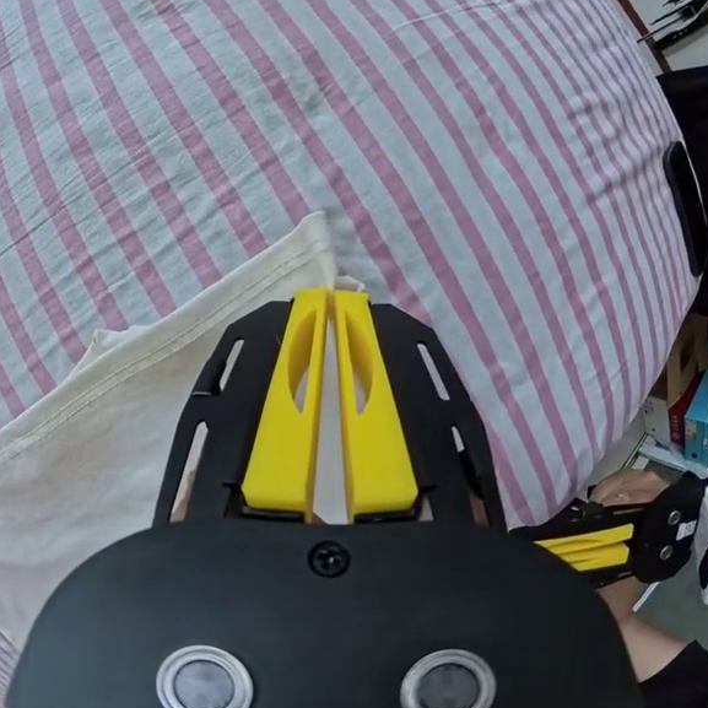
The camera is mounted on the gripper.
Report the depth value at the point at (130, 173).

240 mm

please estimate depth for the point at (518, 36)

310 mm

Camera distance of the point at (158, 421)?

270 mm

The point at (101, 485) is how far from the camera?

264 mm

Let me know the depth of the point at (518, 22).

306 mm

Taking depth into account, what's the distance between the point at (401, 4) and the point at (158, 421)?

524 mm

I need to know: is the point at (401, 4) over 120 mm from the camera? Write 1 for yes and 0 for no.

1

